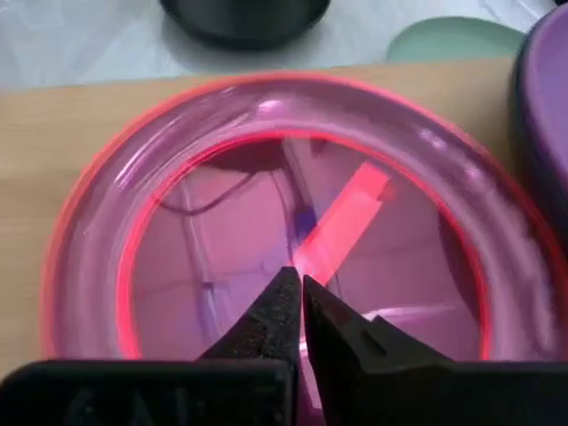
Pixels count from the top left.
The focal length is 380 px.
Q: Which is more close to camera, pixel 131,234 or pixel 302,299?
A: Pixel 302,299
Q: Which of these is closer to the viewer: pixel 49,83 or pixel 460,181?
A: Pixel 460,181
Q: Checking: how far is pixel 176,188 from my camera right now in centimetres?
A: 13.6 centimetres
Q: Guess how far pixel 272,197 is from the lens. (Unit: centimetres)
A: 13.9 centimetres
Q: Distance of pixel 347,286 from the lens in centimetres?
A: 12.8 centimetres
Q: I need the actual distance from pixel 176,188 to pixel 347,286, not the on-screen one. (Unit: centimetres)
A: 6.8 centimetres
